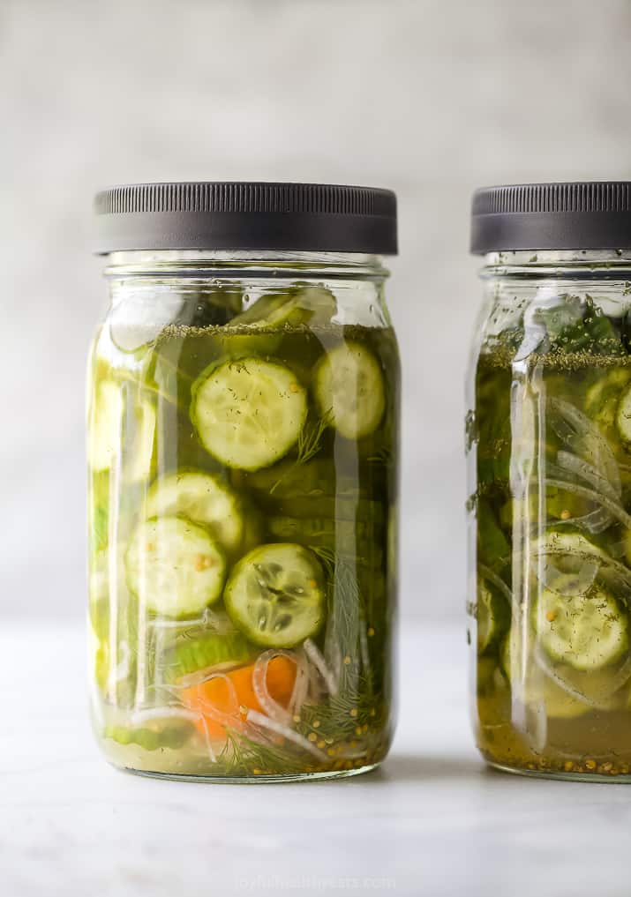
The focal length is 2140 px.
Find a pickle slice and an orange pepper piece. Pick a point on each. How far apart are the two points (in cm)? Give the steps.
Pickle slice: pixel (249, 412), depth ≈ 63.8 cm
Orange pepper piece: pixel (242, 691), depth ≈ 64.4 cm
Offset in the image plane ≈ 8.4 cm
Depth offset = 64.4 - 63.8 = 0.6 cm
Total distance = sqrt(offset in the image plane^2 + depth offset^2) = sqrt(8.4^2 + 0.6^2) = 8.4 cm
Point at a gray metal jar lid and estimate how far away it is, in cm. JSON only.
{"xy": [245, 216], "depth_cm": 63.6}
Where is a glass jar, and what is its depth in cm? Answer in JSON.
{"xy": [241, 484], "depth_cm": 64.0}
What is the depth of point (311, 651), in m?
0.649
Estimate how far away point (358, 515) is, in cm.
65.8
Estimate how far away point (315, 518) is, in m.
0.647
